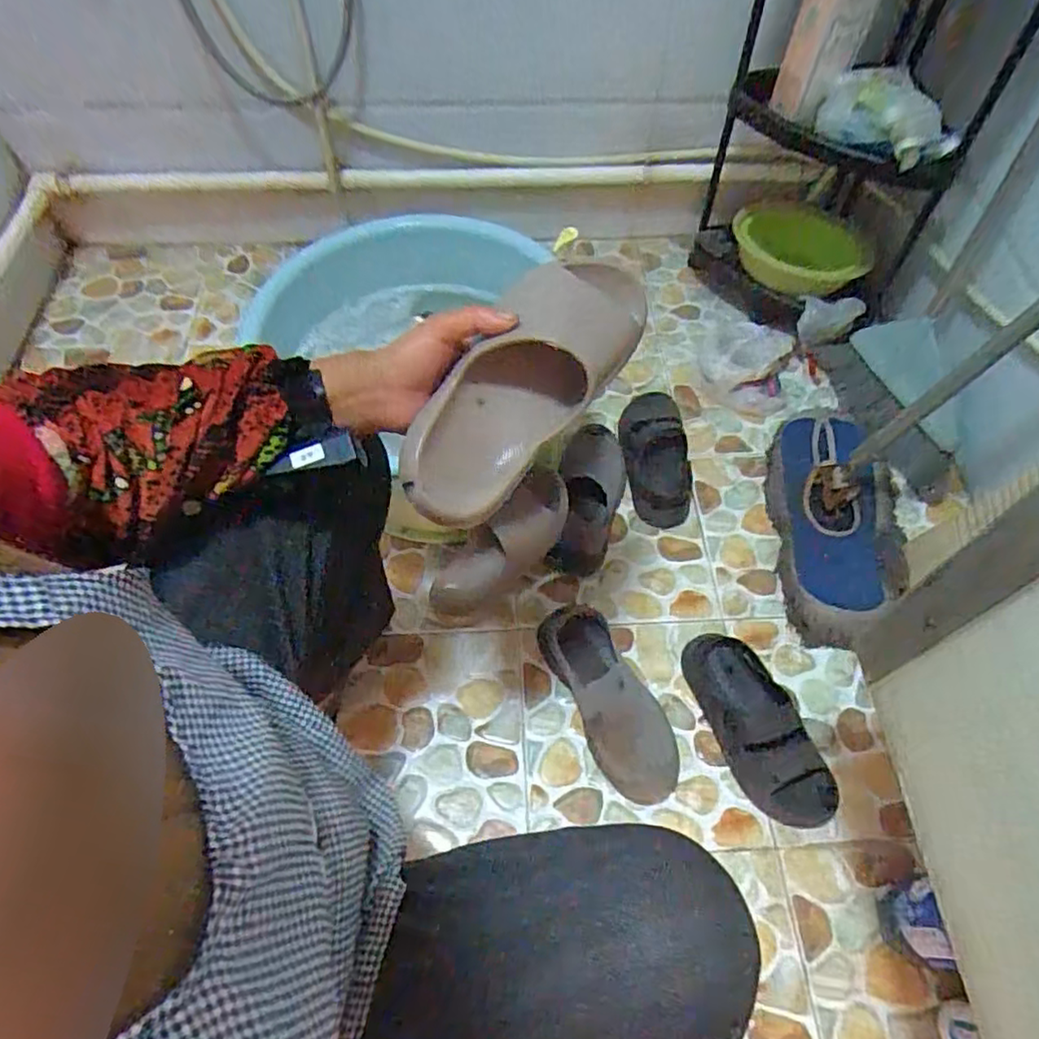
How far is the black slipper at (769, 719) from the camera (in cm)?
84.3
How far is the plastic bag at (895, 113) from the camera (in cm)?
92.7
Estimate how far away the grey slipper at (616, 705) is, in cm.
87.5
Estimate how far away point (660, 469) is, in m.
1.036
